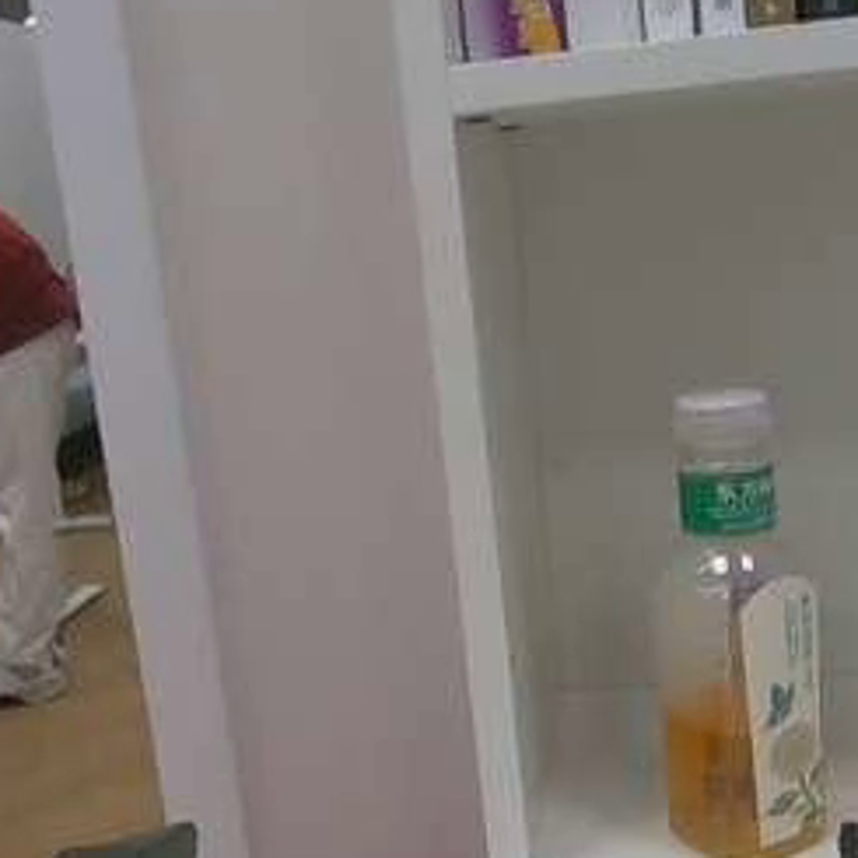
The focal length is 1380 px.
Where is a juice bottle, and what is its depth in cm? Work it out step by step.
Pixel: (737, 611)
Edges: (655, 632), (813, 622)
Size in pixels = sqrt((813 - 655)**2 + (632 - 622)**2) = 158 px
Actual size ~ 6.6 cm
Distance = focal length * actual size / size in pixels = 1380 * 6.6 / 158 = 57.6 cm
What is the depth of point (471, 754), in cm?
86.1
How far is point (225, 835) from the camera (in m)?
0.889
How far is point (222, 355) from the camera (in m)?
0.816
